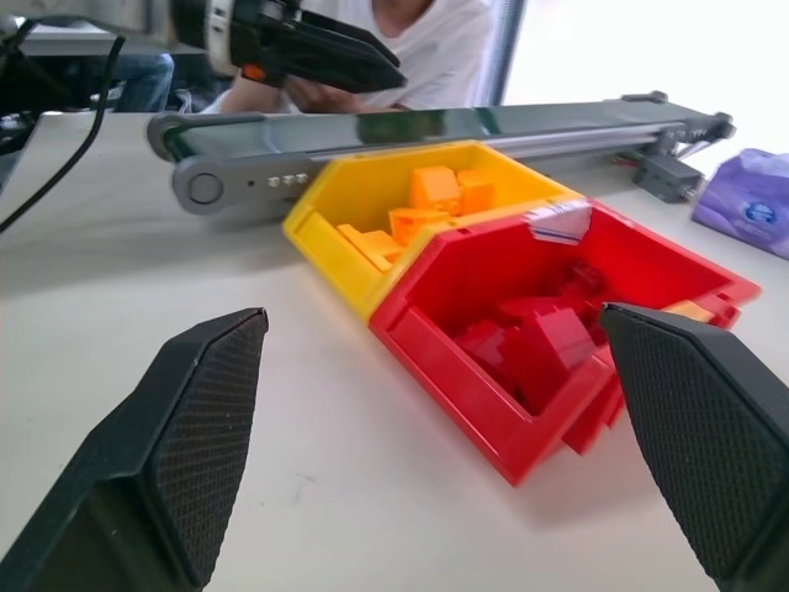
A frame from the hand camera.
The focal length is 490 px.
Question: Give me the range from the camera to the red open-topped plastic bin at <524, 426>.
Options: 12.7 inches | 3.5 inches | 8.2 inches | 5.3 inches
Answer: 8.2 inches

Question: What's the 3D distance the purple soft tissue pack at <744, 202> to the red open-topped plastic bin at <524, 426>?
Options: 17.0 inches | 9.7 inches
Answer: 17.0 inches

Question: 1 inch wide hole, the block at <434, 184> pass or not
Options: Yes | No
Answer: No

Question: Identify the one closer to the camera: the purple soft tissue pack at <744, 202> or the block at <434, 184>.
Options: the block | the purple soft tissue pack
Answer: the block

